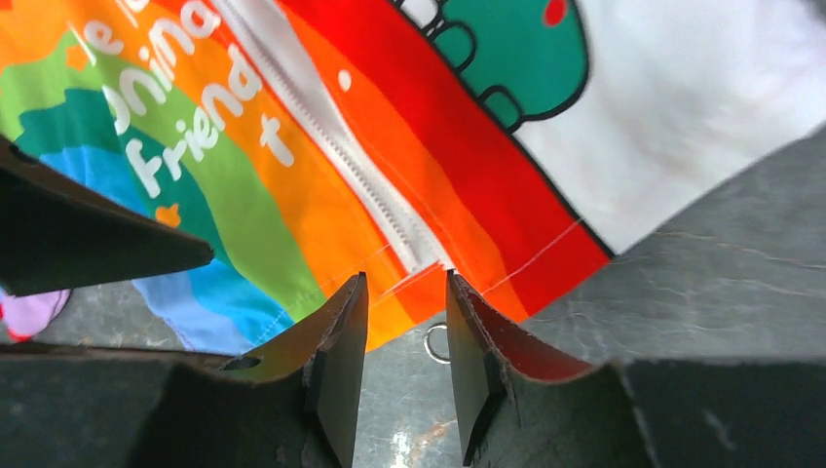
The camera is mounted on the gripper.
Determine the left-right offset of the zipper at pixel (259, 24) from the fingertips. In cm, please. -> left by 7.6 cm
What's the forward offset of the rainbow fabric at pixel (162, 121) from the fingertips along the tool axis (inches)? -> 5.0 in
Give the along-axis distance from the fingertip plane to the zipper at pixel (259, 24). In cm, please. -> 13.8 cm
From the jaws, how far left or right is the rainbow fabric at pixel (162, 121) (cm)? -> left by 14.6 cm
